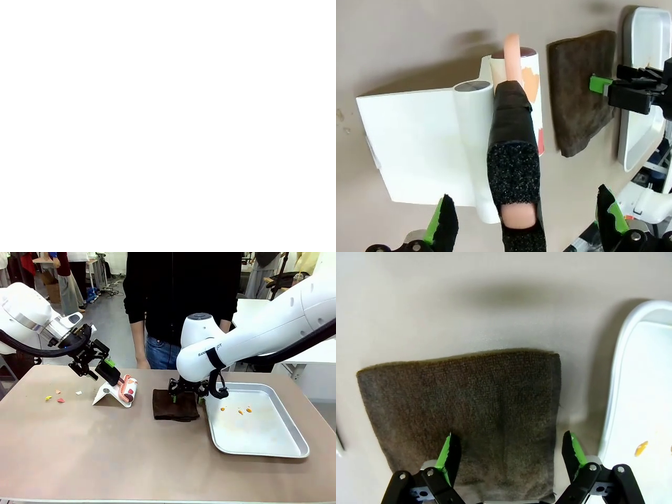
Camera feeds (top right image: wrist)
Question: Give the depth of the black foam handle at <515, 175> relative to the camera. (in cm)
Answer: 10

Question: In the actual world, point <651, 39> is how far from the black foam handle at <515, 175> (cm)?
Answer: 60

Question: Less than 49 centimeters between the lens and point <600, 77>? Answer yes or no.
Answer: Yes

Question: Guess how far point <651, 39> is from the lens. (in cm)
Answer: 53

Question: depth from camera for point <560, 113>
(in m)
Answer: 0.34

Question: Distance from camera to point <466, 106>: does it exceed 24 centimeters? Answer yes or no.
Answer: No

